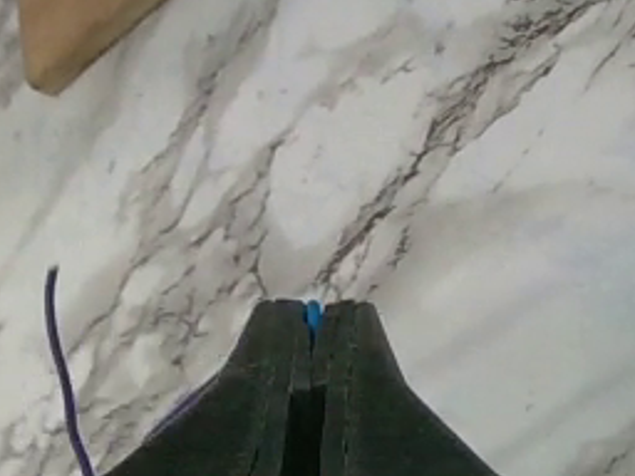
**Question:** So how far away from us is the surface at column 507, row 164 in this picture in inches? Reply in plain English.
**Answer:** The distance between the lens and the surface at column 507, row 164 is 10.1 inches.

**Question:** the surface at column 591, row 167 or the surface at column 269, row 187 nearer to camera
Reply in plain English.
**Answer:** Checking the surface at column 591, row 167 against the surface at column 269, row 187, the one with less depth is the surface at column 591, row 167.

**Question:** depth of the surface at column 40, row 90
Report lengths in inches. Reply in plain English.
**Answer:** The surface at column 40, row 90 sits 15.7 inches from the camera.

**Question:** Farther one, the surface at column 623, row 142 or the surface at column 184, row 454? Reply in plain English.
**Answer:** When the surface at column 623, row 142 and the surface at column 184, row 454 are compared by camera distance, the farther is the surface at column 623, row 142.

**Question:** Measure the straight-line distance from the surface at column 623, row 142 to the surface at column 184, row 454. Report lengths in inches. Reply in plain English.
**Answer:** The surface at column 623, row 142 and the surface at column 184, row 454 are 6.9 inches apart.

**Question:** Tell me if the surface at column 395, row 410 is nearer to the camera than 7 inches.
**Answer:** yes

